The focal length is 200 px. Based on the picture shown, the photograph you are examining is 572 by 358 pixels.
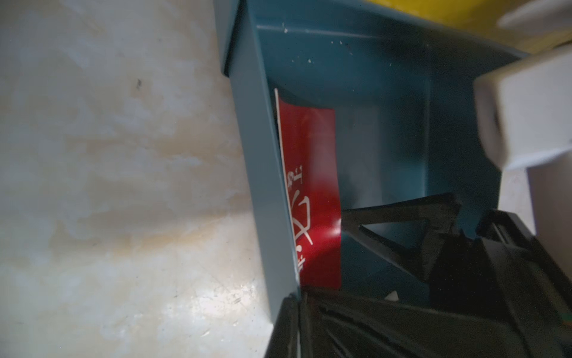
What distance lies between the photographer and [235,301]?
0.459 feet

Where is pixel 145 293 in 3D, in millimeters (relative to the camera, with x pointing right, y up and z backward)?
(-86, -57, -116)

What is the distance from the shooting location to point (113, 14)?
0.316 feet

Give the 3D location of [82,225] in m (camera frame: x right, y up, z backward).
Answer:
(-0.106, -0.017, -0.101)

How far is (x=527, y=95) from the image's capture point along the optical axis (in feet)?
0.217

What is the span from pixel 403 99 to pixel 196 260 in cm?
20.4

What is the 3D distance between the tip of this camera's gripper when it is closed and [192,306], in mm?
75

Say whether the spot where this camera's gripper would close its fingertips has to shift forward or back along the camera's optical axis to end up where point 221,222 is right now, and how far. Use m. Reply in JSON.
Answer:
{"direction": "forward", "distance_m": 0.034}

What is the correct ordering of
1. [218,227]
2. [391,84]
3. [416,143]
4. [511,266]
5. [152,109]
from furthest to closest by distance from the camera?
[416,143] > [391,84] > [218,227] > [152,109] > [511,266]

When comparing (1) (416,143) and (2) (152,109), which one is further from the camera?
(1) (416,143)

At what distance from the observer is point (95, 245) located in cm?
10.4

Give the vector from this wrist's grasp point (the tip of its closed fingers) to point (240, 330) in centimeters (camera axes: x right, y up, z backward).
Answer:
(-3.8, -4.5, -4.9)

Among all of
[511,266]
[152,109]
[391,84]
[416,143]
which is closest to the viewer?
[511,266]

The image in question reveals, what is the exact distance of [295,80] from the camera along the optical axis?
0.422 feet

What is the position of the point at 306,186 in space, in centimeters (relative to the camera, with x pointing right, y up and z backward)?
(0.9, 0.1, -12.8)

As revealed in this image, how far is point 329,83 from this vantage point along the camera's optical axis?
0.141 metres

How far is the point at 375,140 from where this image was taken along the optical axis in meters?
0.172

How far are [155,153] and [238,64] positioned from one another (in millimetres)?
64

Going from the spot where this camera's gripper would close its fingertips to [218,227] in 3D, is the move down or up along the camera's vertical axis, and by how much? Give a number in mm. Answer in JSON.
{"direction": "up", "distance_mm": 27}

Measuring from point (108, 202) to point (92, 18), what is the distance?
0.267ft

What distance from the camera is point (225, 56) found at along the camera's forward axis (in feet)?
0.321

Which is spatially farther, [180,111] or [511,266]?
[180,111]

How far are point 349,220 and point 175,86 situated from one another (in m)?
0.137

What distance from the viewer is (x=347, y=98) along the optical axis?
0.494ft

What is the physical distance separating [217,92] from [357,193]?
0.127m

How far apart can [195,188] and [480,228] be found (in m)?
0.176
